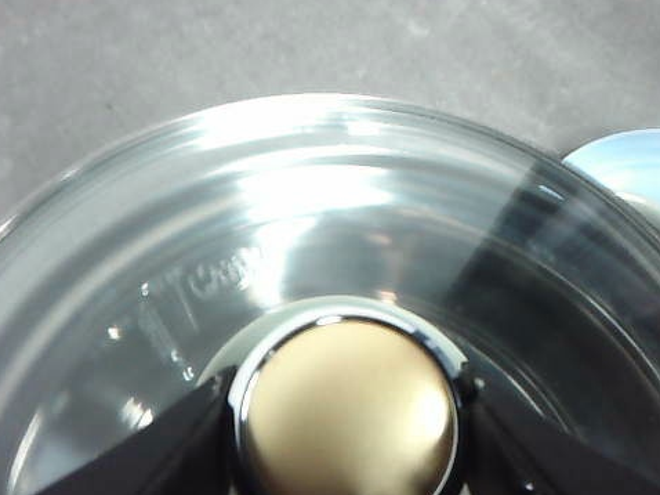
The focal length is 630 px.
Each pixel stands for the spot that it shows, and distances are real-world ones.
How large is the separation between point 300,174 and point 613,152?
10.57 inches

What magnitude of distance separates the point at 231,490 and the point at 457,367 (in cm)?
4.7

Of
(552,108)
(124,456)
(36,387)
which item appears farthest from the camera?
(552,108)

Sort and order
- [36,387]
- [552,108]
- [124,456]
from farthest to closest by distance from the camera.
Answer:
[552,108], [36,387], [124,456]

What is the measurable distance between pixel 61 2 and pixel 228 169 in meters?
0.330

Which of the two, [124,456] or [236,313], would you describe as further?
[236,313]

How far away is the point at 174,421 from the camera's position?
0.341ft

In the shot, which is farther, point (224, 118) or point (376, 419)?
point (224, 118)

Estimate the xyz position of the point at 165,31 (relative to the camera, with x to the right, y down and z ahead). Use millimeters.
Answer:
(-109, -143, 423)

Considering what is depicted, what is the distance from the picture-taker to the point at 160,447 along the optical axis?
0.312ft

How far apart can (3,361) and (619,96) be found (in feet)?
1.279

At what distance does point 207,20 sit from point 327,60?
87 mm

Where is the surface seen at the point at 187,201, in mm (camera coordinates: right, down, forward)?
(-40, -13, 179)

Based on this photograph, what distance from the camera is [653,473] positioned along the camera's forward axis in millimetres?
166

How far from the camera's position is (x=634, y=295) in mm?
172

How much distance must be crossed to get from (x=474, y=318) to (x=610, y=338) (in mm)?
38

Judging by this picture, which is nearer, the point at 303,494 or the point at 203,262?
the point at 303,494

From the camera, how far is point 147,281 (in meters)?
0.178

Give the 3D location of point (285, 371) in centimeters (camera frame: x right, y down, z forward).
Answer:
(-0.8, 2.2, 10.9)

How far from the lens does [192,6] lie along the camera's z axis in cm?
43.4

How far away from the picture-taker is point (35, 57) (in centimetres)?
41.1

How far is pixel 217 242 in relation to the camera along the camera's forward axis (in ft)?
0.598

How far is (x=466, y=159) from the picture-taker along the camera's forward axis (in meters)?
0.181
